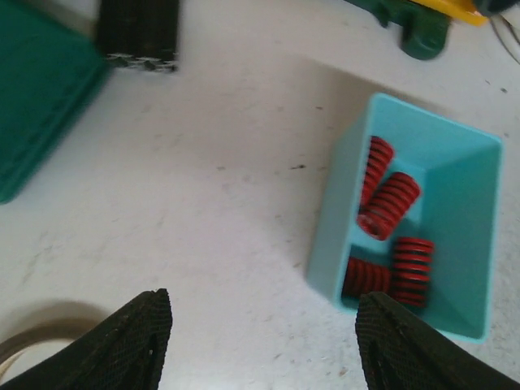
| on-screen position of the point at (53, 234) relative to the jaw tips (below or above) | above |
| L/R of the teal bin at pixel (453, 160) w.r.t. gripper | right |
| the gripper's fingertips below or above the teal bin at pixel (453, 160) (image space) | below |
